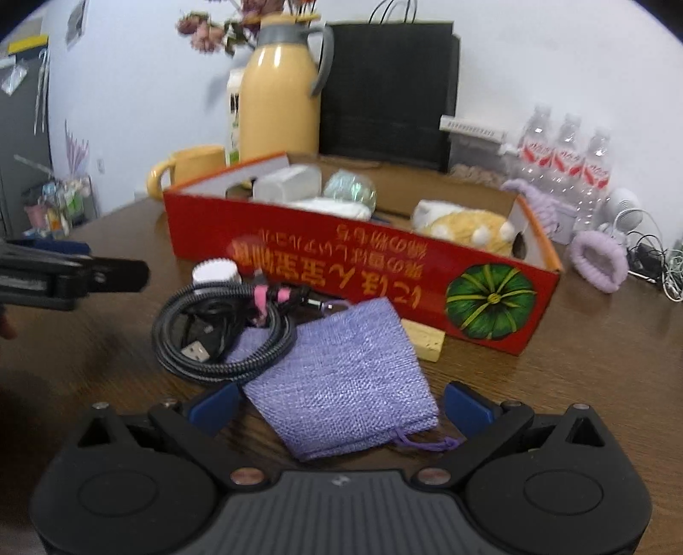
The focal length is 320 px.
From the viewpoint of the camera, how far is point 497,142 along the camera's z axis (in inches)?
15.04

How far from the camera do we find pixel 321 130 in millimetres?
547

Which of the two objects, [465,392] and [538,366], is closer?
[465,392]

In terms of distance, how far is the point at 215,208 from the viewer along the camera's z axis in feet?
0.754

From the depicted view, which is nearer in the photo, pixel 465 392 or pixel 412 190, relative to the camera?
pixel 465 392

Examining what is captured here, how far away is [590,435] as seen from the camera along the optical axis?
65mm

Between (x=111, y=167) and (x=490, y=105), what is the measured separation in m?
1.551

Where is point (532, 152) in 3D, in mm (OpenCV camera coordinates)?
(335, -274, 436)

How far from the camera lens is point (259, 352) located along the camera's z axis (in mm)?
168

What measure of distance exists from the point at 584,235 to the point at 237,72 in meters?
0.682

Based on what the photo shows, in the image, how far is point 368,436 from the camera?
0.469 feet

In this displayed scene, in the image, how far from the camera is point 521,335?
0.191 meters

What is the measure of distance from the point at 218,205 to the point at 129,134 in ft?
4.036

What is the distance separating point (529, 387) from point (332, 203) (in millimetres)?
237

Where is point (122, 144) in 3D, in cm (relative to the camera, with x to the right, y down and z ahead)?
(-94.9, -70.7, 98.6)

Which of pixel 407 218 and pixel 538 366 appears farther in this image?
pixel 407 218

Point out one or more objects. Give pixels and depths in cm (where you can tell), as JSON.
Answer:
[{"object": "purple woven pouch", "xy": [342, 379], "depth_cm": 16.0}, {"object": "pale yellow block", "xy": [422, 343], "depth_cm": 19.3}, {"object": "coiled black braided cable", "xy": [222, 333]}]

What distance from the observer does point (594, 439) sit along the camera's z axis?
62 millimetres
